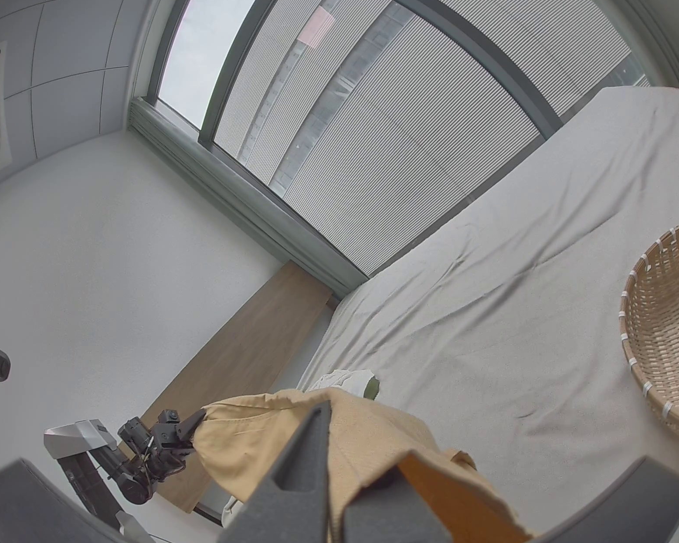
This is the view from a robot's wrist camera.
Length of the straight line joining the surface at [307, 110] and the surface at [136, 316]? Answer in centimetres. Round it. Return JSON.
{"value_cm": 142}

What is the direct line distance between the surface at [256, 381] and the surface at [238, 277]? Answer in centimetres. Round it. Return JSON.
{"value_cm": 66}

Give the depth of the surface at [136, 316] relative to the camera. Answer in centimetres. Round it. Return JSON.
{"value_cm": 87}

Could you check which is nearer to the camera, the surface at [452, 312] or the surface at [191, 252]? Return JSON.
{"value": "surface at [452, 312]"}

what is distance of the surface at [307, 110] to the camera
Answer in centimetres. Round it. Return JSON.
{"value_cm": 114}

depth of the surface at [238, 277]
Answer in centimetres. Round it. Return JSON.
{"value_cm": 136}

